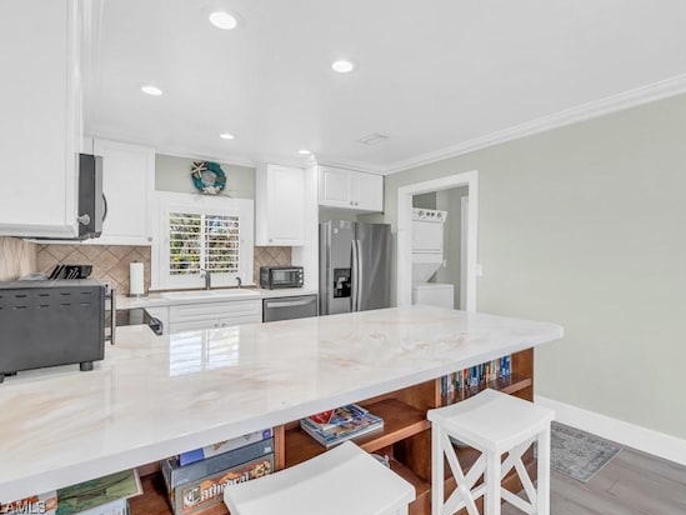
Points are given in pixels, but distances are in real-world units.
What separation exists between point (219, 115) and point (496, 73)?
6.64 feet

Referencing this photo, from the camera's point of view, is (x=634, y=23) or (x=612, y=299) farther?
(x=612, y=299)

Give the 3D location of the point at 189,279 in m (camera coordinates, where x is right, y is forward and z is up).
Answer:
(-1.61, 4.01, -0.23)

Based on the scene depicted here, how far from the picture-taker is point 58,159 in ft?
3.25

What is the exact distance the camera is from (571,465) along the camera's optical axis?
2.21 m

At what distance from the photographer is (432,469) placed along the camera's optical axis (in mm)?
1441

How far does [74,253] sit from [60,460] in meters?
3.41

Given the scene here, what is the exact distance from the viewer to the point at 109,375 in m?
1.16

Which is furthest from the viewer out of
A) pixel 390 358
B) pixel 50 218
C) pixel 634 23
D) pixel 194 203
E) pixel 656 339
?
pixel 194 203

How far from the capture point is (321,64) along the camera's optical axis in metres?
2.15

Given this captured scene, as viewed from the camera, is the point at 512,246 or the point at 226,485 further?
the point at 512,246

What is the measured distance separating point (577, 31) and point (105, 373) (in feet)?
8.10

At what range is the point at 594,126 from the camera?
2655mm

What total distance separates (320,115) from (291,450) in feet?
7.90

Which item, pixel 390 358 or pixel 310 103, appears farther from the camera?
pixel 310 103

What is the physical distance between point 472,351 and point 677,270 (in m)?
1.82

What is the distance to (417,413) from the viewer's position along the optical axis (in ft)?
5.12

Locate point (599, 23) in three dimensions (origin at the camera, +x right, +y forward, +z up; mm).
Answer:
(1220, 1716, 1114)

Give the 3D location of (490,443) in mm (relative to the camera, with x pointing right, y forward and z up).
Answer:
(515, 1279, -646)

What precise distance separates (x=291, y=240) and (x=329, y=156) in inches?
40.6

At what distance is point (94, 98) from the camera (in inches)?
104

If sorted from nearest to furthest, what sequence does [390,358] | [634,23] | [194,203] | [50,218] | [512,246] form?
[50,218] → [390,358] → [634,23] → [512,246] → [194,203]

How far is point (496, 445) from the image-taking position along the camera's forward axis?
1.27 m
